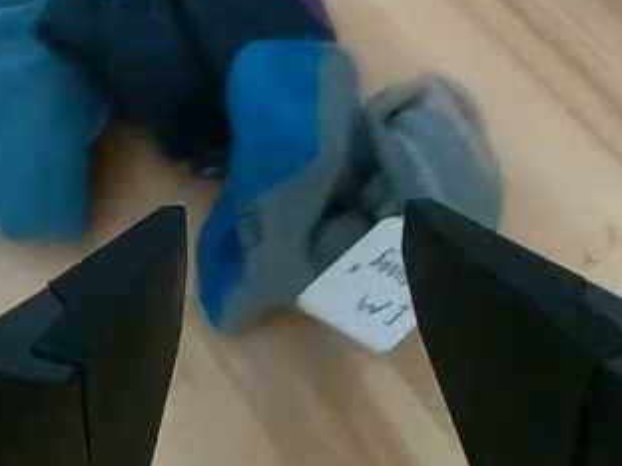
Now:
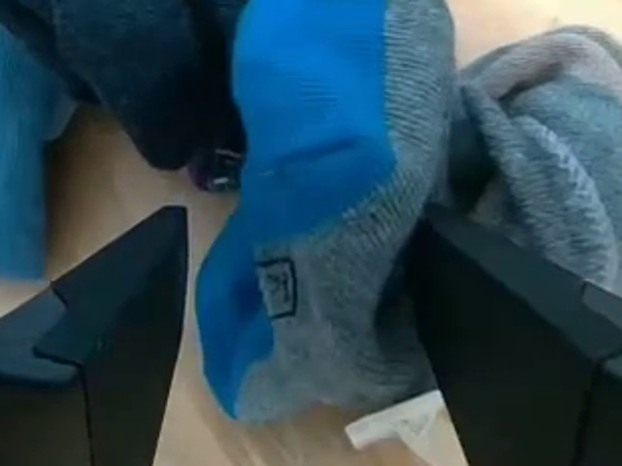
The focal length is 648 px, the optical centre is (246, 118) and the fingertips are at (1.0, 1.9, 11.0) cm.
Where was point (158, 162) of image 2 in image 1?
[168, 158]
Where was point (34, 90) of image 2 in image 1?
[82, 109]
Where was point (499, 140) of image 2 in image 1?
[380, 144]
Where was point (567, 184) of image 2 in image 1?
[417, 170]
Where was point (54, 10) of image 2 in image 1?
[108, 61]
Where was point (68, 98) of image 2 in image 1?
[106, 116]
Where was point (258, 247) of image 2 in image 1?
[239, 206]
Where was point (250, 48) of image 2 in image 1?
[236, 87]
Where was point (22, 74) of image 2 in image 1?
[74, 99]
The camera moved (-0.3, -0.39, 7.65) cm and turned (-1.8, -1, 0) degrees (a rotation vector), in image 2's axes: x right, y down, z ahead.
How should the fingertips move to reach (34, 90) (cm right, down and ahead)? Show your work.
Match in image 1: (82, 109)
Lens distortion: small
Corrected for the turn = (82, 109) rotated by (1.8, 1, 0) degrees = (94, 89)
Parallax in x = 94 - 34 = 60 px
Pixels from centre = 94 - 246 = -152 px
Depth = (focal length * move right - pixels from centre * move ahead) / parallax = (648 * (-0.3) - (-152) * 7.65) / 60 = (-194.4 - (-1162.8)) / 60 = 968.4 / 60 = 16.1 cm
Right of the camera = (x - centre x) * depth / focal length = (34 - 246) * 16.1 / 648 = -5.3 cm
Down from the camera = (y - centre y) * depth / focal length = (90 - 118) * 16.1 / 648 = -0.7 cm
Offset = (right, down, depth) - fingertips = (-5.3, -0.7, 16.1) - (1.0, 1.9, 11.0) = (-6.3, -2.6, 5.1) cm
Would closing now pinch that exact spot? no
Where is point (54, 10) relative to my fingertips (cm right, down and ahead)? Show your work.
Match in image 1: (108, 61)
Lens distortion: small
Corrected for the turn = (108, 61) rotated by (1.8, 1, 0) degrees = (119, 41)
Parallax in x = 119 - 54 = 65 px
Pixels from centre = 119 - 246 = -127 px
Depth = (focal length * move right - pixels from centre * move ahead) / parallax = (648 * (-0.3) - (-127) * 7.65) / 65 = (-194.4 - (-971.55)) / 65 = 777.15 / 65 = 12.0 cm
Right of the camera = (x - centre x) * depth / focal length = (54 - 246) * 12.0 / 648 = -3.6 cm
Down from the camera = (y - centre y) * depth / focal length = (10 - 118) * 12.0 / 648 = -2.0 cm
Offset = (right, down, depth) - fingertips = (-3.6, -2.0, 12.0) - (1.0, 1.9, 11.0) = (-4.6, -3.9, 1.0) cm
Would closing now pinch that exact spot? no
